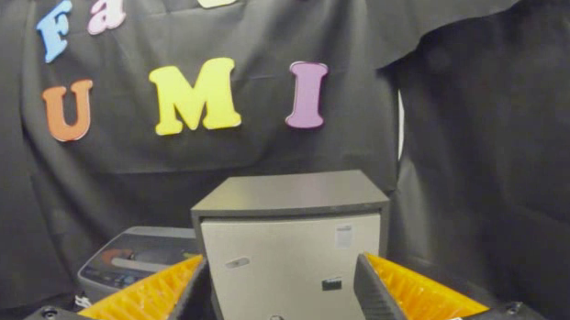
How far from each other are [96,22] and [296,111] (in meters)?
0.541

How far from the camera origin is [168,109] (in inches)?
22.17

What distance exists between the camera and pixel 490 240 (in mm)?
560

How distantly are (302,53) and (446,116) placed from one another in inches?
14.40

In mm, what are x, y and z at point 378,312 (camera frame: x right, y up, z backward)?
(40, -76, -107)

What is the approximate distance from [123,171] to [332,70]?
51.2 cm

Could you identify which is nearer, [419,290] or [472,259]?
[419,290]

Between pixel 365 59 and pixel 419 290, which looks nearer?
pixel 419 290

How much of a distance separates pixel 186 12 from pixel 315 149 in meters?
0.439

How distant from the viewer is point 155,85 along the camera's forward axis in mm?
553

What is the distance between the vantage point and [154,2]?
1.718 feet

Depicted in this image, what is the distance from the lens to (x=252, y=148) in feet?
1.920

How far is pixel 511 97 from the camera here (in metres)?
0.496

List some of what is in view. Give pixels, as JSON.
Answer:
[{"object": "washing machine", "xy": [128, 263]}, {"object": "grey cabinet", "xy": [290, 286]}]

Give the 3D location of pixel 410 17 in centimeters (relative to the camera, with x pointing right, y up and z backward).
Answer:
(30.1, 38.2, -57.7)

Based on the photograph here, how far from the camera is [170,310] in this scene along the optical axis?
93 millimetres

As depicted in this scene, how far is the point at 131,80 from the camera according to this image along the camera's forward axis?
21.53 inches
